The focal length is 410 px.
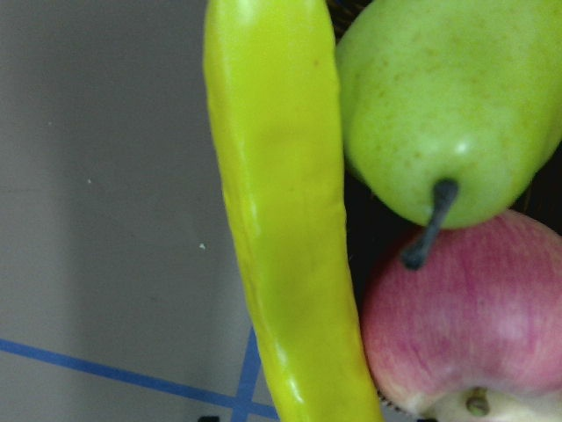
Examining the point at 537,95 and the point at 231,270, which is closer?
the point at 537,95

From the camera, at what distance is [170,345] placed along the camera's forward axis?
0.775ft

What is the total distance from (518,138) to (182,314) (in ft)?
0.626

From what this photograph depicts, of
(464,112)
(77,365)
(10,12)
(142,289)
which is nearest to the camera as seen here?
(464,112)

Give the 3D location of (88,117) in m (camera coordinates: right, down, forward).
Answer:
(-0.089, -0.043, 0.187)

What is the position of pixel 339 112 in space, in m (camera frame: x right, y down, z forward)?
(0.015, -0.026, 0.107)

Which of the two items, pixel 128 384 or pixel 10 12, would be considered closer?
pixel 10 12

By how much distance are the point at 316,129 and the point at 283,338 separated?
0.209ft

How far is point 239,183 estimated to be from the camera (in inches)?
4.21

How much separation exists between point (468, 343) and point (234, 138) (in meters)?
0.087

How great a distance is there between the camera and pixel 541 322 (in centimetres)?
11.2

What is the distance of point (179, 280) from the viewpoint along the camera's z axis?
8.56 inches

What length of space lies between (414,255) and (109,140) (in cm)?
16.0

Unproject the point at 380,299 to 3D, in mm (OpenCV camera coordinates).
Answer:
(33, 29, 133)

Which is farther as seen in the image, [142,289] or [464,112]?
[142,289]

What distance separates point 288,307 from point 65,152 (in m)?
0.142

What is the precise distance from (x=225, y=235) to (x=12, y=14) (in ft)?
0.437

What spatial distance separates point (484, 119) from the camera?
0.084 m

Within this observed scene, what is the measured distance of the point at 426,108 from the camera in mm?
89

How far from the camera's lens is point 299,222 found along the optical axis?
11.1cm

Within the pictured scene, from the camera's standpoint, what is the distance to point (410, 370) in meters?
0.123

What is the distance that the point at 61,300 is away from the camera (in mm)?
233

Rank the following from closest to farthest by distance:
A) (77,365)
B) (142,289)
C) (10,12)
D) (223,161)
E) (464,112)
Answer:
1. (464,112)
2. (223,161)
3. (10,12)
4. (142,289)
5. (77,365)
